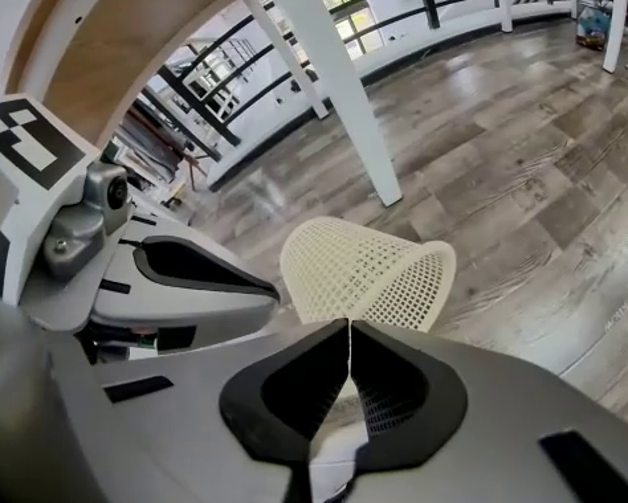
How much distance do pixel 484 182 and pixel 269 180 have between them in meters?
0.828

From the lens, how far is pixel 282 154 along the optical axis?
0.920 m

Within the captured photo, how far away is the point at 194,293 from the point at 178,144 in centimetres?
153.8

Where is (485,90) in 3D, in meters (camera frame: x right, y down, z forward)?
(0.608, -0.581, 0.413)

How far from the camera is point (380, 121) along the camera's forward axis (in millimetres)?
642

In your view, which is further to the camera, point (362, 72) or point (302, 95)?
point (302, 95)

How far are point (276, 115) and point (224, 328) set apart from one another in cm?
119.6

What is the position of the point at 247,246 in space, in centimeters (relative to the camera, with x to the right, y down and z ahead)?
(-25.9, -1.5, 77.7)

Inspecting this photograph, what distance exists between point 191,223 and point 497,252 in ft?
4.906

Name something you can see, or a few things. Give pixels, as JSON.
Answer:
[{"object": "basket", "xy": [368, 272]}]

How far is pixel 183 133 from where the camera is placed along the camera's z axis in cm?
93.3

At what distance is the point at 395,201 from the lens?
18.95 inches

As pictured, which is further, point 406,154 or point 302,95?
point 302,95

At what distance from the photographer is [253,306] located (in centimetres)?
11.8

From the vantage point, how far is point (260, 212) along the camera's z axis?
0.814 m

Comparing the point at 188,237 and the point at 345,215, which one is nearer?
the point at 188,237

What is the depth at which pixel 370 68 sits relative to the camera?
2.406 feet

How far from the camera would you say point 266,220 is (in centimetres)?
76.7
